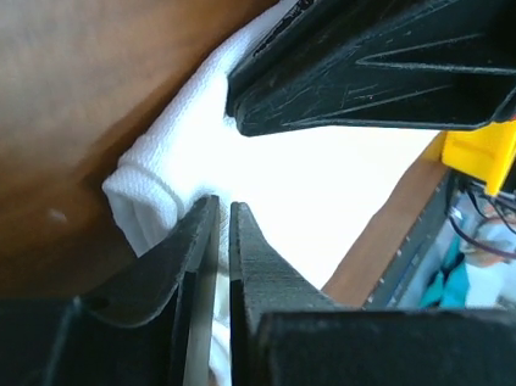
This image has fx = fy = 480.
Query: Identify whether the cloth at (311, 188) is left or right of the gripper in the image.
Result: To bring the tool in line with the cloth at (311, 188), nudge it right.
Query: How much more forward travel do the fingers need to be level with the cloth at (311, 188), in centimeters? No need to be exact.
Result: Along the tool axis, the cloth at (311, 188) sits beyond the tool tip by 4 cm.
